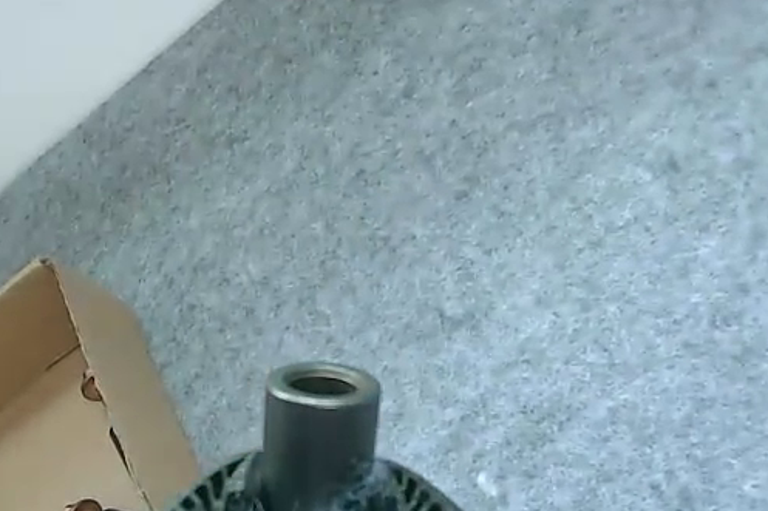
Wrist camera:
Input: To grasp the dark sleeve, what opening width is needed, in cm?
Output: 1.8 centimeters
